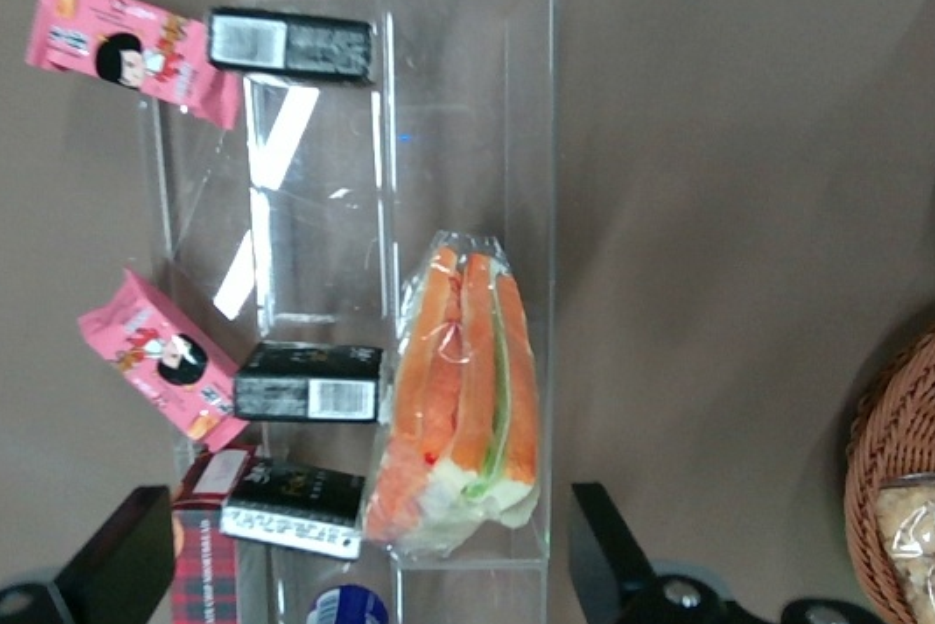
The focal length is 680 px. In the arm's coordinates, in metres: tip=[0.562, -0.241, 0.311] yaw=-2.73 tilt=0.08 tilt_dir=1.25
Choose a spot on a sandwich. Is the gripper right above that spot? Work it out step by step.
Sandwich: pixel (454, 397)
Going straight down, the gripper lands at: (407, 353)
Error right in the picture ≈ 0.018 m
Error up in the picture ≈ -0.010 m
Picture right, in the arm's axes = (cos(yaw), sin(yaw)) = (cos(-2.73), sin(-2.73)) = (-0.916, -0.400)
Picture up, in the arm's axes = (-sin(yaw), cos(yaw)) = (0.400, -0.916)
Move = error right × picture right + error up × picture up = 0.018 × (-0.916, -0.400) + (-0.010) × (0.400, -0.916) = (-0.020, 0.002) m
Target = tip + move = (0.562, -0.241) + (-0.020, 0.002) = (0.542, -0.239) m
Length of the move = √((-0.020)² + 0.002²) = 0.02010 m
Lined up (within 0.02 m)? 0.02010 ≥ 0.02, so no
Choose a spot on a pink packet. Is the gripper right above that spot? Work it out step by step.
Pink packet: pixel (156, 354)
Going straight down, the gripper lands at: (407, 353)
Error right in the picture ≈ -0.168 m
Error up in the picture ≈ -0.051 m
Picture right, in the arm's axes = (cos(yaw), sin(yaw)) = (cos(-2.73), sin(-2.73)) = (-0.916, -0.400)
Picture up, in the arm's axes = (-sin(yaw), cos(yaw)) = (0.400, -0.916)
Move = error right × picture right + error up × picture up = -0.168 × (-0.916, -0.400) + (-0.051) × (0.400, -0.916) = (0.133, 0.114) m
Target = tip + move = (0.562, -0.241) + (0.133, 0.114) = (0.695, -0.127) m
Length of the move = √(0.133² + 0.114²) = 0.175 m
Lined up (within 0.02 m)? 0.175 ≥ 0.02, so no
